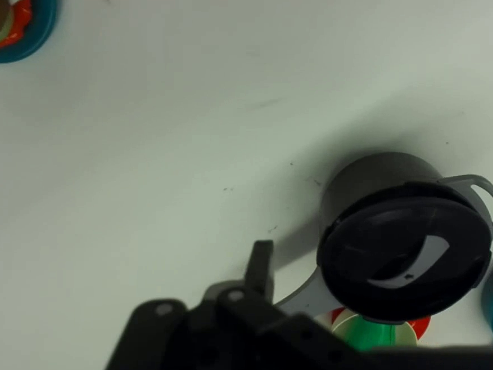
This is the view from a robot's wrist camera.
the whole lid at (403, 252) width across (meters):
0.112
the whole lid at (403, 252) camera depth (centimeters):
27.3
